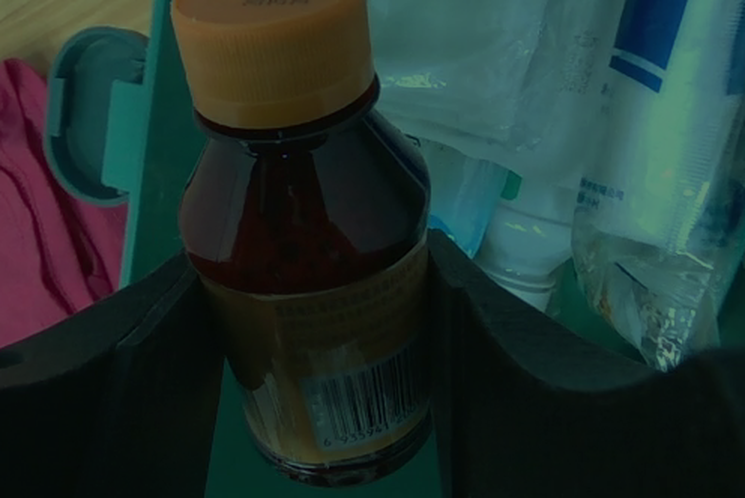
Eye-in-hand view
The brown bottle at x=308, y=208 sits 5.3 centimetres from the gripper's fingertips.
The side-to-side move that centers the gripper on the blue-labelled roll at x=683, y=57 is 8.3 centimetres to the right.
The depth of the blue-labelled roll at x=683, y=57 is 14.9 centimetres.
